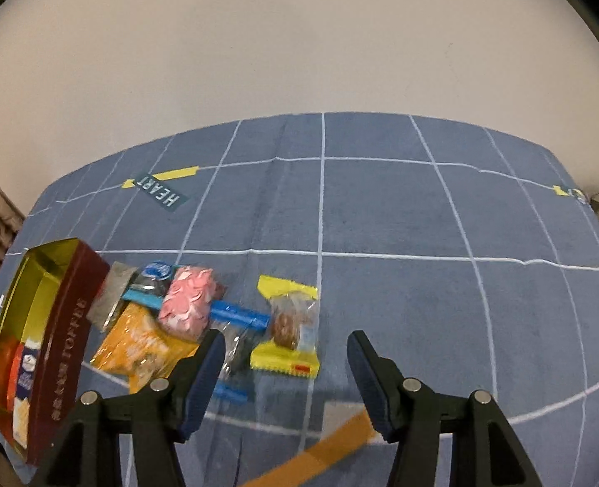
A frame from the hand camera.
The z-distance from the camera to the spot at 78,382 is 13.9 cm.
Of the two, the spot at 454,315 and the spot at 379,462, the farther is the spot at 454,315.
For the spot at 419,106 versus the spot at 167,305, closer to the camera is the spot at 167,305.
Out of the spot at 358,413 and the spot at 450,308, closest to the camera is the spot at 358,413.
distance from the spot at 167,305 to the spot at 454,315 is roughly 19.5 cm
